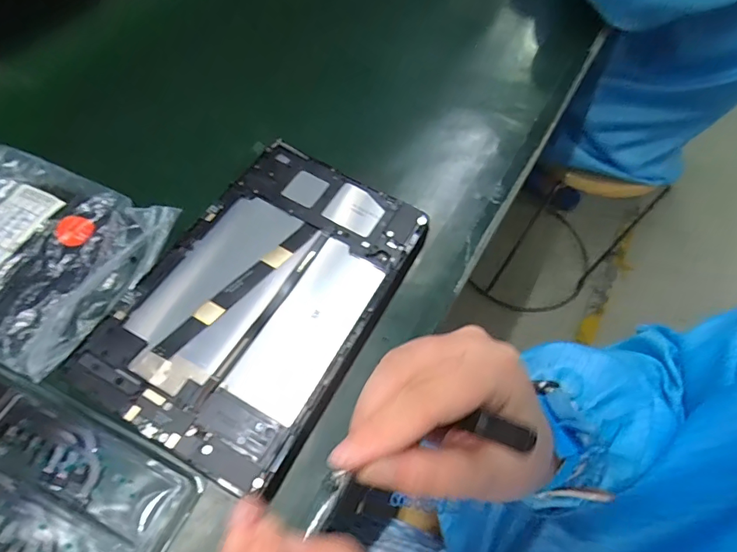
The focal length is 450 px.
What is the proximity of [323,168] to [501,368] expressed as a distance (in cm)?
25.6

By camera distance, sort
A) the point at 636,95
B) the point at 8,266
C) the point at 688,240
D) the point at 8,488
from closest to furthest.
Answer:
1. the point at 8,488
2. the point at 8,266
3. the point at 636,95
4. the point at 688,240

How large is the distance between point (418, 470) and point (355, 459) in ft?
0.08

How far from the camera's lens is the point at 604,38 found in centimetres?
54.6

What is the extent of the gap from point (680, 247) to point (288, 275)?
145.8cm

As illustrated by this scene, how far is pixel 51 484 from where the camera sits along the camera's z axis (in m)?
0.27

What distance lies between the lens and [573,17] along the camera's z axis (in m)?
0.57

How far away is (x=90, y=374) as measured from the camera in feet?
0.92

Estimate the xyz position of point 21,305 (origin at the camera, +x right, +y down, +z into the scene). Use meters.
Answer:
(-0.243, 0.021, 0.315)

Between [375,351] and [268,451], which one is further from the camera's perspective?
[375,351]

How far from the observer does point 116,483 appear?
270mm

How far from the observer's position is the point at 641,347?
1.095ft

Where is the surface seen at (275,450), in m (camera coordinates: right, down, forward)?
(-0.055, 0.104, 0.268)

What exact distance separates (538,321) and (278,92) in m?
0.86

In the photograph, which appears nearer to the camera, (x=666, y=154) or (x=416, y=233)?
(x=416, y=233)

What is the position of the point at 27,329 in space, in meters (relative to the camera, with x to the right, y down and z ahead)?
(-0.234, 0.037, 0.309)

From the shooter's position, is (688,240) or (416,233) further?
(688,240)

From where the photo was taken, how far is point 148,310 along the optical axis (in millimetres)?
306

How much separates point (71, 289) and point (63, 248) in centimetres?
3.6

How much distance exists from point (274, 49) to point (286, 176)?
1.700 ft

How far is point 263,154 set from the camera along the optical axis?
1.248 feet

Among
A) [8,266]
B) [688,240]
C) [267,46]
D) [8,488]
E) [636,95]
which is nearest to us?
[8,488]

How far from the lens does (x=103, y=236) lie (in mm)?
347
